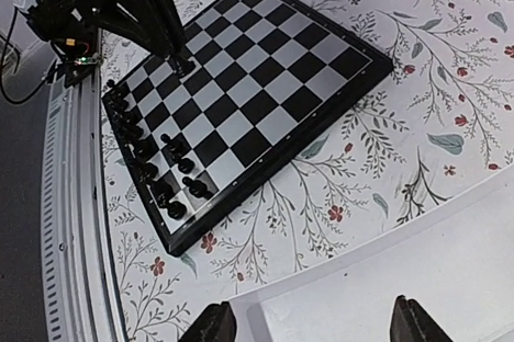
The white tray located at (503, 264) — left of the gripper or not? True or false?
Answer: false
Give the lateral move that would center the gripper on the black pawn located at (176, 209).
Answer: 0.122 m left
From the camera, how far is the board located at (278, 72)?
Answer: 0.388 m
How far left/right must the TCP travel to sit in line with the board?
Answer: 0.029 m left
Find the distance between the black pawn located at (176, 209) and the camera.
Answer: 0.331 m
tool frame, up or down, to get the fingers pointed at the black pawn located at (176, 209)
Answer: down
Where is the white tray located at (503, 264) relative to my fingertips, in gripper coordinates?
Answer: 0.147 m right, then 0.108 m down, then 0.111 m forward
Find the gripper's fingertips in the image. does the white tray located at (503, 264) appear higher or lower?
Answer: higher
